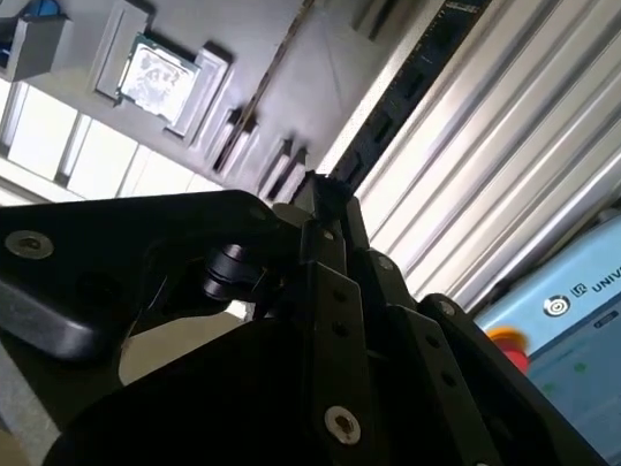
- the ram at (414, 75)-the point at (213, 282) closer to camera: the point at (213, 282)
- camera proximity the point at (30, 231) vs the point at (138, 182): the point at (30, 231)
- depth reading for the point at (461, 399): 7.6 cm
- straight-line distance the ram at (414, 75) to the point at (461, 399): 10.7 cm
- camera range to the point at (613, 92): 26.7 cm
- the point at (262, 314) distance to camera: 10.9 cm
